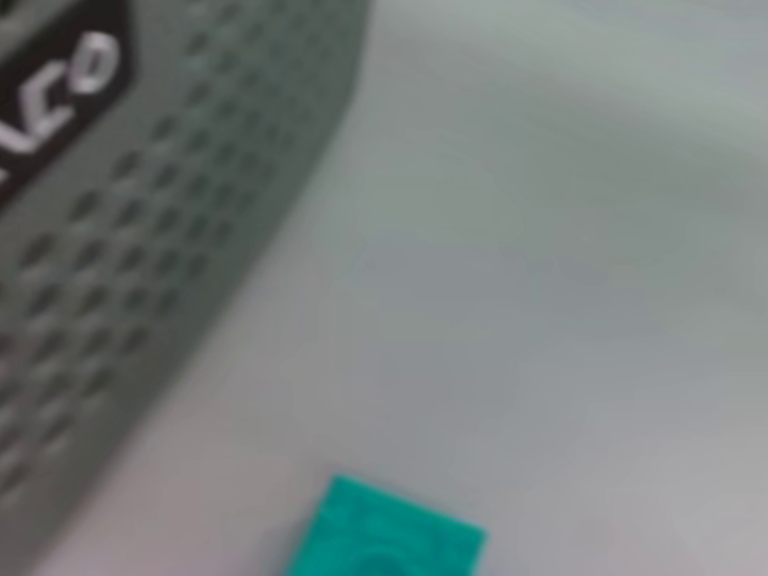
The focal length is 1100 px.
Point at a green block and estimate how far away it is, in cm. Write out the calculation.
Location: (367, 531)
Endpoints: (311, 526), (472, 526)
Size in the image = 472 - 311 = 161 px
Real size ≈ 3.0 cm
Depth = focal length × real size / size in the image = 1100 × 3.0 / 161 = 20.5 cm
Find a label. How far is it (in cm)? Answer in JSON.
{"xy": [20, 116], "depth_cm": 13.3}
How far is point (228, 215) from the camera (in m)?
0.213
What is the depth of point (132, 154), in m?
0.164
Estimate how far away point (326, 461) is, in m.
0.220
